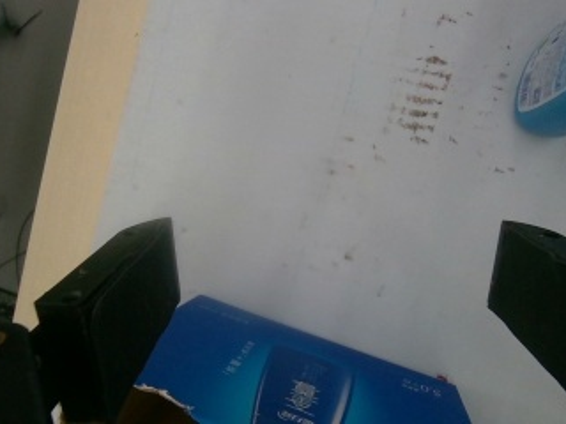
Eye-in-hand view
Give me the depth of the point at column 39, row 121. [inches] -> Depth: 46 inches.
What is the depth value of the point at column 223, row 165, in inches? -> 14 inches from the camera.
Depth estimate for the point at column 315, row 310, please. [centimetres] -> About 35 centimetres.
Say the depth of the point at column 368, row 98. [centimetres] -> It's about 32 centimetres away.
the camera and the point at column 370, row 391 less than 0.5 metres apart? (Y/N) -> Y
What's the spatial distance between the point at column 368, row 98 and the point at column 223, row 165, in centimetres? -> About 14 centimetres, straight-line.
